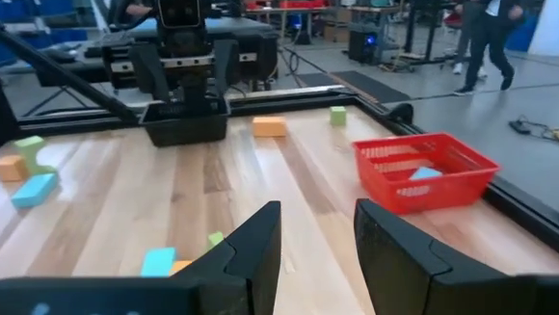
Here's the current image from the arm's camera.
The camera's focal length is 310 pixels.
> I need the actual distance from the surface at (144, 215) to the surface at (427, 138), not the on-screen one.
The direct distance between the surface at (144, 215) and the surface at (427, 138) works out to 40.5 centimetres.
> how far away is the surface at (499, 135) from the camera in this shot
The camera depth at the surface at (499, 135) is 248.0 centimetres.
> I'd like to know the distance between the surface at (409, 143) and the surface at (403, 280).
Measured point to point, the surface at (409, 143) and the surface at (403, 280) are 41.8 centimetres apart.
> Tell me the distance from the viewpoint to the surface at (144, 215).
The surface at (144, 215) is at a depth of 39.5 centimetres.
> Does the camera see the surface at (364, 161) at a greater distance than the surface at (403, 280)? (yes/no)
yes
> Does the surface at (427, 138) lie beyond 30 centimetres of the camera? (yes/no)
yes
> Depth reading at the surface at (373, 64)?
The surface at (373, 64) has a depth from the camera of 459.6 centimetres.
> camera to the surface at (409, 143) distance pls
The depth of the surface at (409, 143) is 44.9 centimetres.
